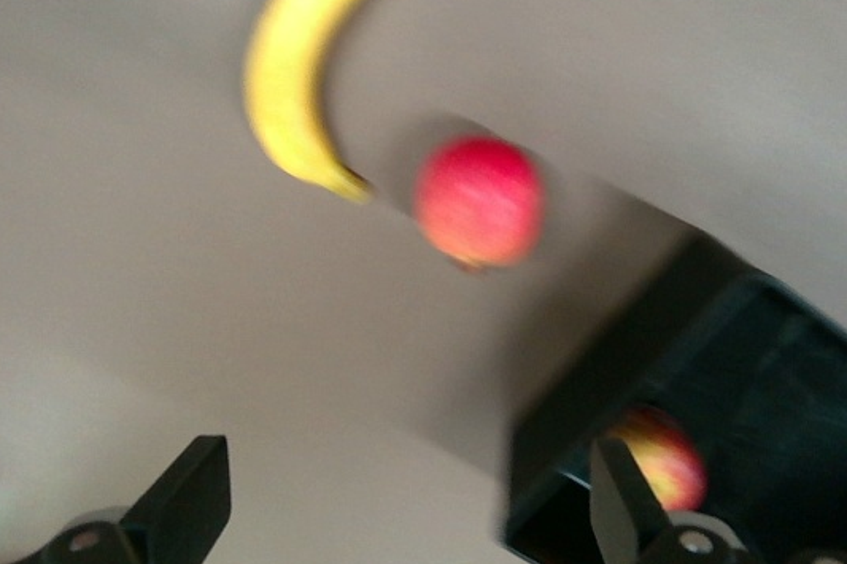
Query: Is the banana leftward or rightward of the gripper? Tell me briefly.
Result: Looks like left.
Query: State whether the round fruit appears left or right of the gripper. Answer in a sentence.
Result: I'm going with right.
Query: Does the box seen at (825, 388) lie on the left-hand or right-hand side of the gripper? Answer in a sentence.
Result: It's right for the box.
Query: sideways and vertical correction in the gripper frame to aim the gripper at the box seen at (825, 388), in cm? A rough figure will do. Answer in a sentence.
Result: You'd move 29 cm right and 8 cm down.
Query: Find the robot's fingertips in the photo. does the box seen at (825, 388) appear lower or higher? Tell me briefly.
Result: In the photo, the box seen at (825, 388) appears higher than the robot's fingertips.
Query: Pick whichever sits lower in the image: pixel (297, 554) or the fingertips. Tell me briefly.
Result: Pixel (297, 554) is lower in the image.
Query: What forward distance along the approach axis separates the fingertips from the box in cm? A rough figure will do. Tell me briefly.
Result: Something like 29 cm.
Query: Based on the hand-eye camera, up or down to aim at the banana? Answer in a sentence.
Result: The answer is up.
